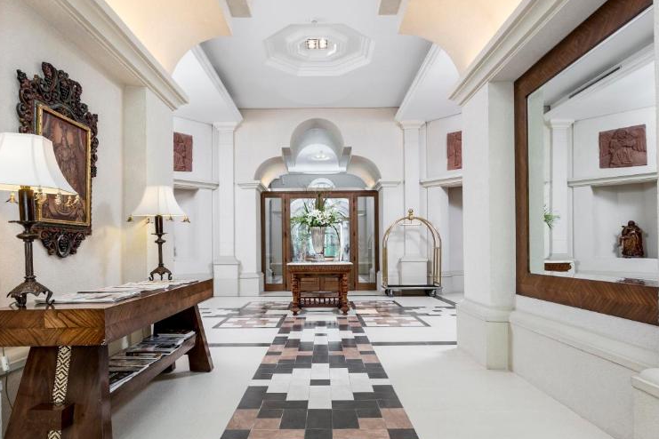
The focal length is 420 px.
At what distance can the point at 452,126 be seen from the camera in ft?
31.2

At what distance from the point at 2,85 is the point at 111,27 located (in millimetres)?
1043

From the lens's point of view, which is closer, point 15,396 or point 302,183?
point 15,396

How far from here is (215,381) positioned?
3471 millimetres

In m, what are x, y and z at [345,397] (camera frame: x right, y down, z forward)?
(0.12, 1.33, 3.10)

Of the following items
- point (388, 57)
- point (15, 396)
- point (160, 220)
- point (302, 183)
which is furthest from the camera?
point (302, 183)

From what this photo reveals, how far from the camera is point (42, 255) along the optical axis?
2702mm

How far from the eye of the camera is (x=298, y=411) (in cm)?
283

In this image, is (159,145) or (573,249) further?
(159,145)

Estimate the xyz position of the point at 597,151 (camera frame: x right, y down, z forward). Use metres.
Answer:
(1.87, -0.47, 3.00)

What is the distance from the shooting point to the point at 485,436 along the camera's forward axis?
8.06 feet

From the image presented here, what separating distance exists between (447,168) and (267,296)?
16.3 ft

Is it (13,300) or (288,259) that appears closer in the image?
(13,300)

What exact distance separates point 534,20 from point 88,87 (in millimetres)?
3419

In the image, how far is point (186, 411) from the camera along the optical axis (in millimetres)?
2825

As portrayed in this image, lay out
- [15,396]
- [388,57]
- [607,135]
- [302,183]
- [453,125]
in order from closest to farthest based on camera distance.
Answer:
[15,396] < [607,135] < [388,57] < [453,125] < [302,183]

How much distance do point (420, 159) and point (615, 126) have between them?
7111 mm

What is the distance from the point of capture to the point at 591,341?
272 cm

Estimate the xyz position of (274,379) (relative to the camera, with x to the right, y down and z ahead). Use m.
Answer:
(-0.47, 1.36, 3.51)

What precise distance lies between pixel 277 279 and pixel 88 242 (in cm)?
750

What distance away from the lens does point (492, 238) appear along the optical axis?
13.0 feet

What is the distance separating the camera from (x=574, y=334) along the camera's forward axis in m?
2.91

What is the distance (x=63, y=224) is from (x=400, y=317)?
16.3 feet
